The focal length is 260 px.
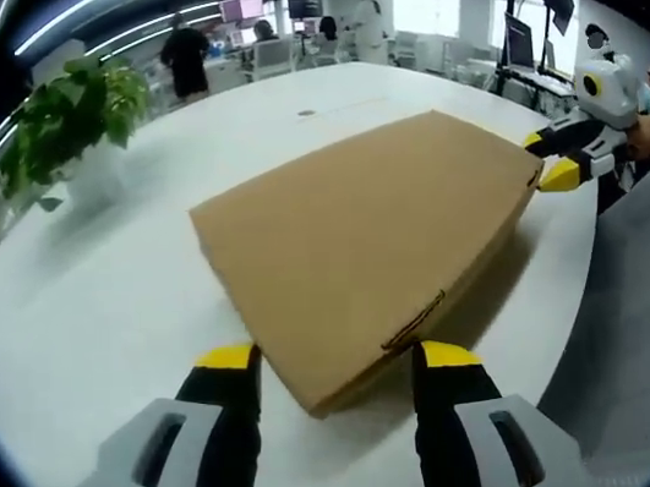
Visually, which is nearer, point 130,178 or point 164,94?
point 130,178

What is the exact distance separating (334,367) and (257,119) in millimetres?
587

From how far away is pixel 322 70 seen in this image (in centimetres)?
93.8

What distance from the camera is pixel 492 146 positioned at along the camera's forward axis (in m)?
0.199

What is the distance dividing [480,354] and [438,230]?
0.397 ft

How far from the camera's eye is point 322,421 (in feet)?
0.489

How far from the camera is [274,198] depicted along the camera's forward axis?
157 mm

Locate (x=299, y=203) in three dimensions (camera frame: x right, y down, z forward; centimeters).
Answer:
(-1.5, -2.3, 15.1)

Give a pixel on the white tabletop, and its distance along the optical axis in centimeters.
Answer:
(121,293), 23.3 centimeters

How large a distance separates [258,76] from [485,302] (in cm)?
279.2

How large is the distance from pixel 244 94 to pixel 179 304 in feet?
2.584

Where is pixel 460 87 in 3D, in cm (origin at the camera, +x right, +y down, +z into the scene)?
(48.0, -55.4, 70.6)

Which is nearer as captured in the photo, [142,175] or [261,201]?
[261,201]

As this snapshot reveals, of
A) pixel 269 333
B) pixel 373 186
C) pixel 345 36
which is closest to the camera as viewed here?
pixel 269 333

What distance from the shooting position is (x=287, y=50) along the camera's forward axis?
84.94 inches

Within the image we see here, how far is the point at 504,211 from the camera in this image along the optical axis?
0.135 meters

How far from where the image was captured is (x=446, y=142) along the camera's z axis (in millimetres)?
197

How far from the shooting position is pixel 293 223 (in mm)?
140
